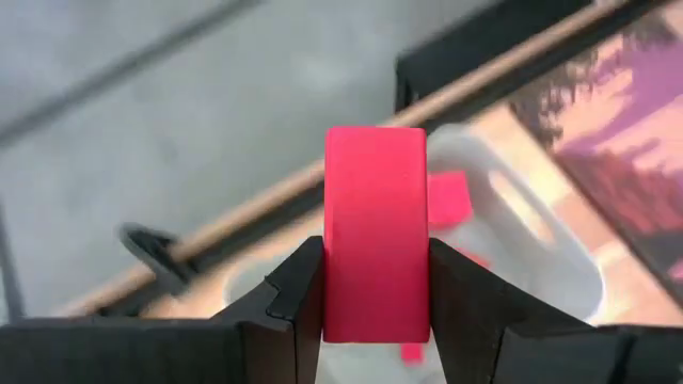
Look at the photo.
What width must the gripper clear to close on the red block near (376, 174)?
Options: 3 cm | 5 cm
3 cm
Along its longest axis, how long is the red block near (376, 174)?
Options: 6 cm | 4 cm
6 cm
